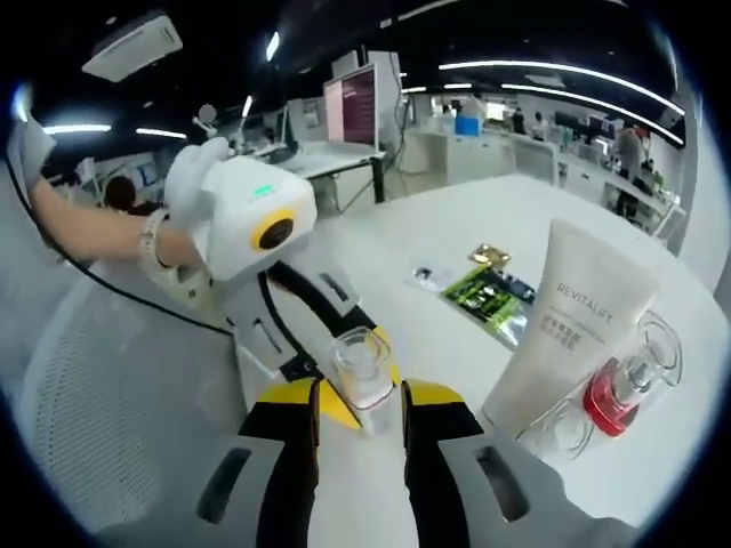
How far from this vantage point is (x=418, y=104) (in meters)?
3.713

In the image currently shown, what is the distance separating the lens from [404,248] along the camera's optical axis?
42.7 cm

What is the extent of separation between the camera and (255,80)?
7.865 feet

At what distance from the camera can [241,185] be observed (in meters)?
0.102

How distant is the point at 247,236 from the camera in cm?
10.7

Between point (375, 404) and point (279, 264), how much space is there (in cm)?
11.4

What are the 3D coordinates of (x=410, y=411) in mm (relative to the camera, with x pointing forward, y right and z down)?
(82, 19, 53)

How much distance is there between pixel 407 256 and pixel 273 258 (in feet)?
0.958

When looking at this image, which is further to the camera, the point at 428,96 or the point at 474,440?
the point at 428,96

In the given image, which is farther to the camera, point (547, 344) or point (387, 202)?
point (387, 202)

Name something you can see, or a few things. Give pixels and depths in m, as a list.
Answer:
- capped bottle (363,377): 0.133 m

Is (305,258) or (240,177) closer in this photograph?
(240,177)

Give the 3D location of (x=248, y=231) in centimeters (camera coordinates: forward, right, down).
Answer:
(10.5, -5.4, -2.1)

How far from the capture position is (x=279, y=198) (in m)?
0.107

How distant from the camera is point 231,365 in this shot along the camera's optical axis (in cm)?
25.3

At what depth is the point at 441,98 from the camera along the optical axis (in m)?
3.485

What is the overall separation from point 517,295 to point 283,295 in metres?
0.346

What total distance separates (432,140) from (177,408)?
3.636 meters
